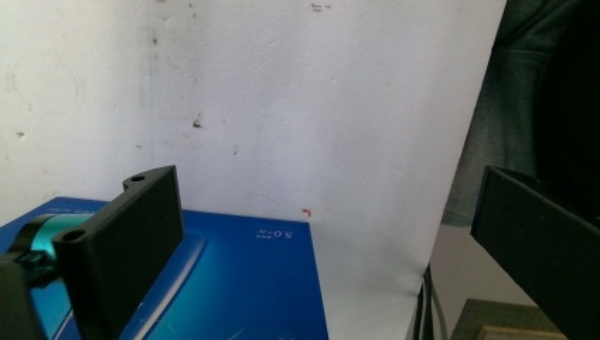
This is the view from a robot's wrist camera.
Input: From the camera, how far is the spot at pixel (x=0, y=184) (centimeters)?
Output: approx. 28.4 cm
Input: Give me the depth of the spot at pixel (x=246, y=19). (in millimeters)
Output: approx. 255 mm
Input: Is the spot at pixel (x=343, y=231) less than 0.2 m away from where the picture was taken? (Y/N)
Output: N
